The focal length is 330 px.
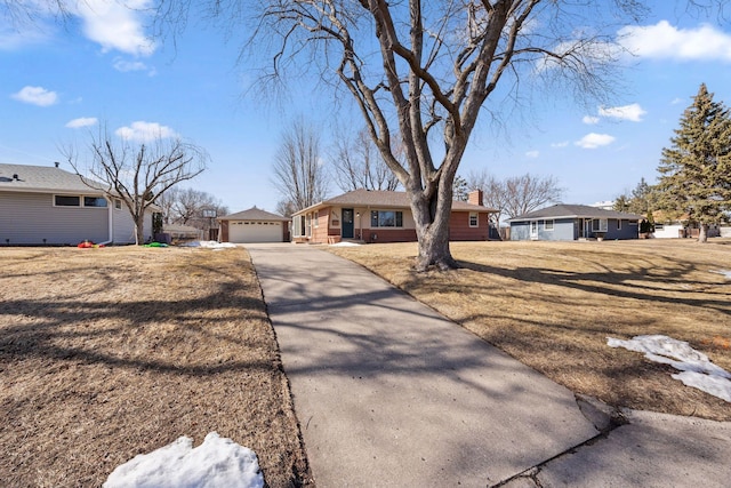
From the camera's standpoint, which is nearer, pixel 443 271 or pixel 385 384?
pixel 385 384

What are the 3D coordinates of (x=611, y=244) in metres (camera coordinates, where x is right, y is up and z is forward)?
(16.28, 0.00, 21.72)

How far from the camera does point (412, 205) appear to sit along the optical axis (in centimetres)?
787

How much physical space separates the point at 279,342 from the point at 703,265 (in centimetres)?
1510

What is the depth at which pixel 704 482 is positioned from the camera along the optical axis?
6.88 ft

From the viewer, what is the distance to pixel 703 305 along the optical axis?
634 cm

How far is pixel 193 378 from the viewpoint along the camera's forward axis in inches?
116

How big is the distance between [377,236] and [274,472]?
1906cm

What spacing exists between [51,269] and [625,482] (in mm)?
8075

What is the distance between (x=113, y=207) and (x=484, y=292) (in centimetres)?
1925

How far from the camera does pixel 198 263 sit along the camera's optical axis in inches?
295

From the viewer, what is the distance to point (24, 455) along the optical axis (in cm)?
200

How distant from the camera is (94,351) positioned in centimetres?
321

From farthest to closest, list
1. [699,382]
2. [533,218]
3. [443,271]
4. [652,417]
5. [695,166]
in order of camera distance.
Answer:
[533,218] → [695,166] → [443,271] → [699,382] → [652,417]

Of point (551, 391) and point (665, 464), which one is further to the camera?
point (551, 391)

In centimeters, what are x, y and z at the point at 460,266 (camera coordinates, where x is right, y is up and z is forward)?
(235, -56, 809)

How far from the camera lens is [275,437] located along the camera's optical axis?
2340mm

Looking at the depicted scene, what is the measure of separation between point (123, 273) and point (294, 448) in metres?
5.21

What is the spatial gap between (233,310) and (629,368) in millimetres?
4845

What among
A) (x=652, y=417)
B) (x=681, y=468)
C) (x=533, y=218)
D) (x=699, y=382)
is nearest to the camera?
(x=681, y=468)

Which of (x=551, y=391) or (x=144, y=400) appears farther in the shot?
(x=551, y=391)

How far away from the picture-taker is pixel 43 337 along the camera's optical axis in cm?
333

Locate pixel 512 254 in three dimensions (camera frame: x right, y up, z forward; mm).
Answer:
(5458, -382, 12211)
